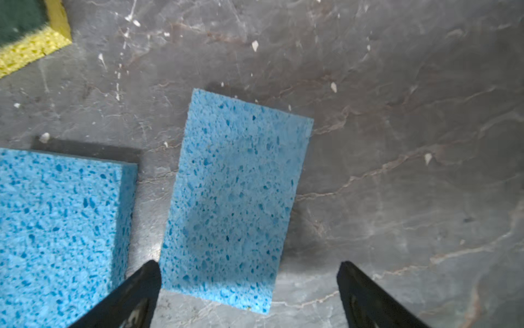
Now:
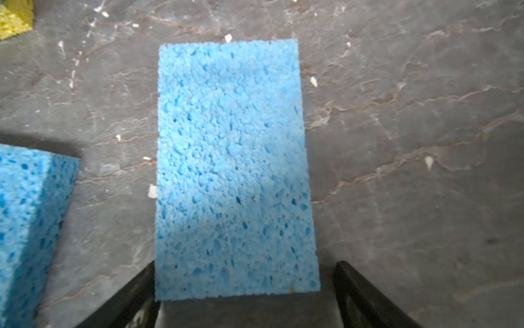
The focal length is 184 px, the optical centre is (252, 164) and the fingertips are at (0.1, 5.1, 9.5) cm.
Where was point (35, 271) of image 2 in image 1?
[122, 250]
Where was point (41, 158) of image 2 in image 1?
[114, 169]
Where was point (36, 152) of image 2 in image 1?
[110, 165]
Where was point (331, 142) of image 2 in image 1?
[346, 143]
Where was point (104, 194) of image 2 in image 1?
[161, 191]
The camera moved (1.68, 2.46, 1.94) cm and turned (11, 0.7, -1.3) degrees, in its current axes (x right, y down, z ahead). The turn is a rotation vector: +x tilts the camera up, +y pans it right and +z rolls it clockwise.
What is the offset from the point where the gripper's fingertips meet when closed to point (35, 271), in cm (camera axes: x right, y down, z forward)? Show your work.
Match in image 1: (122, 250)
Lens distortion: small
With the camera's turn undone = (122, 250) rotated by (-11, -0.7, 1.3) degrees = (100, 295)
Disparity in x = 100 − 35 = 65 px
Pixels from centre = 100 − 252 = -152 px
Depth = (focal length × move right − pixels from centre × move ahead) ÷ disparity = (184 × 1.68 − (-152) × 1.94) ÷ 65 = (309.12 − (-294.88)) ÷ 65 = 604 ÷ 65 = 9.3 cm
Right of the camera ≈ -11.0 cm
Down from the camera ≈ 5.1 cm
Offset = (right, down, depth) − fingertips = (-11.0, 5.1, 9.3) − (0.1, 5.1, 9.5) = (-11.1, 0.0, -0.2) cm
Would closing now pinch that exact spot? no
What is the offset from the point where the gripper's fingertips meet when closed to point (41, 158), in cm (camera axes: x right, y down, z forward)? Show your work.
Match in image 1: (114, 169)
Lens distortion: small
With the camera's turn undone = (114, 169) rotated by (-11, -0.7, 1.3) degrees = (107, 202)
Disparity in x = 107 − 41 = 66 px
Pixels from centre = 107 − 252 = -145 px
Depth = (focal length × move right − pixels from centre × move ahead) ÷ disparity = (184 × 1.68 − (-145) × 1.94) ÷ 66 = (309.12 − (-281.3)) ÷ 66 = 590.42 ÷ 66 = 8.9 cm
Right of the camera = (x − centre x) × depth ÷ focal length = (41 − 252) × 8.9 ÷ 184 = -10.2 cm
Down from the camera = (y − centre y) × depth ÷ focal length = (158 − 164) × 8.9 ÷ 184 = -0.3 cm
Offset = (right, down, depth) − fingertips = (-10.2, -0.3, 8.9) − (0.1, 5.1, 9.5) = (-10.3, -5.4, -0.6) cm
Would closing now pinch that exact spot? no
